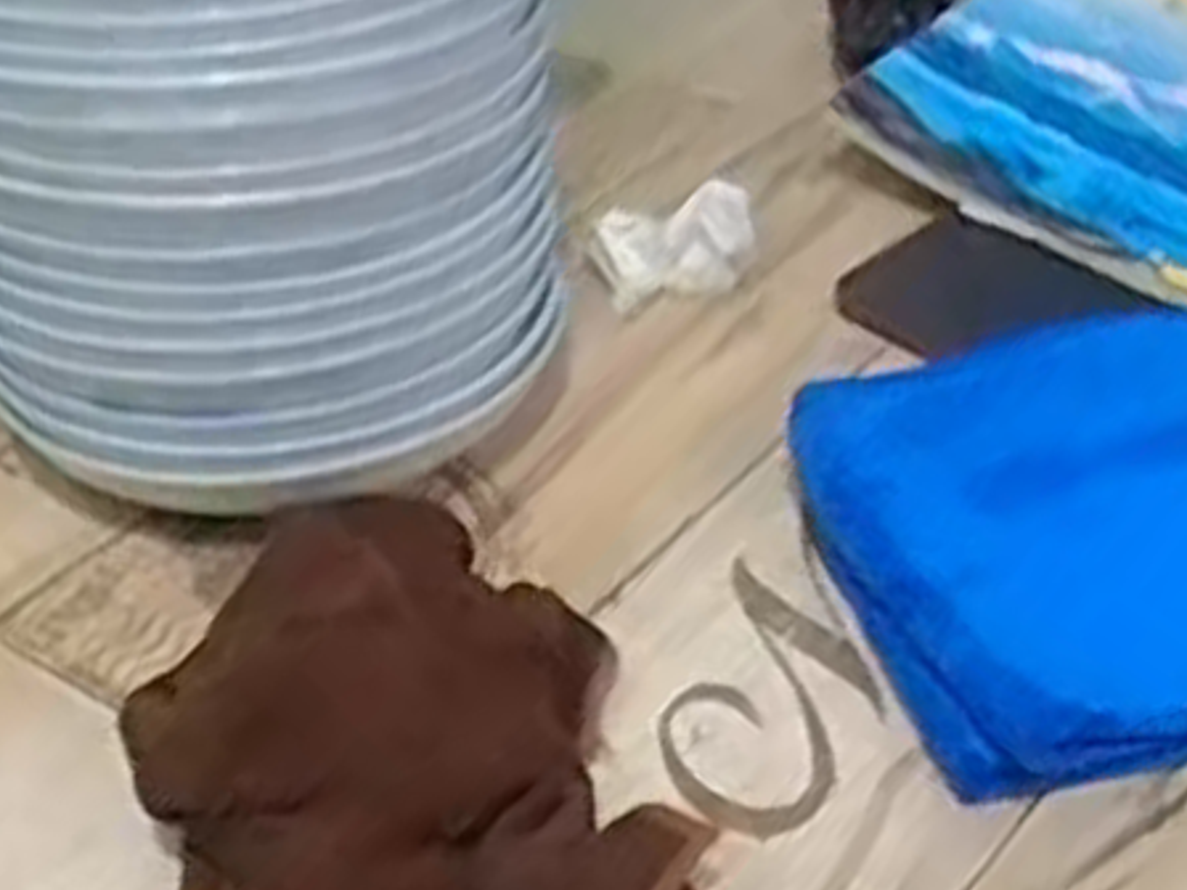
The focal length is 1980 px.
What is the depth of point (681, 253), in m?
0.711
